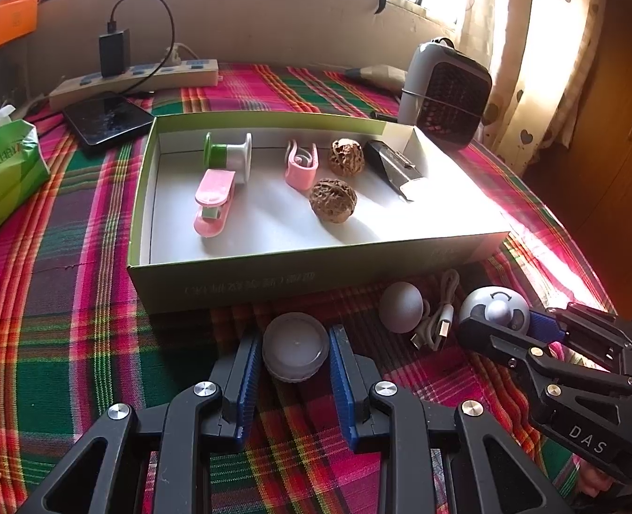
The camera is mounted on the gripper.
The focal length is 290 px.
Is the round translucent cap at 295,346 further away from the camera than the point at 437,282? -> no
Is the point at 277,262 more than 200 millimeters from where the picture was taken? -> no
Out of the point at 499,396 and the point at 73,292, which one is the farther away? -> the point at 499,396
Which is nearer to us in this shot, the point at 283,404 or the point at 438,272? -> the point at 283,404
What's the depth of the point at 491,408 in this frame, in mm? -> around 128 millimeters
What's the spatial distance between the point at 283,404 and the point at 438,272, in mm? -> around 132 millimeters
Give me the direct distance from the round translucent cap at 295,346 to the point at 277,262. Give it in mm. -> around 35 millimeters
